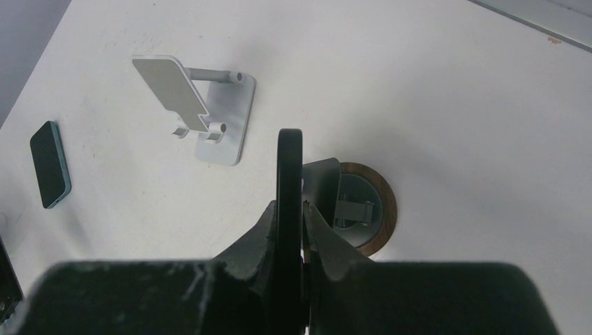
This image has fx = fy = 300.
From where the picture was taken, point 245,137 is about 14.0in away.
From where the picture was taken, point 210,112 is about 14.7in away.
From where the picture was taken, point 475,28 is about 10.6in away.
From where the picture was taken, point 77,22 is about 21.5in away.
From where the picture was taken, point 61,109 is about 20.9in away.
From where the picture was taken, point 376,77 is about 11.9in away.
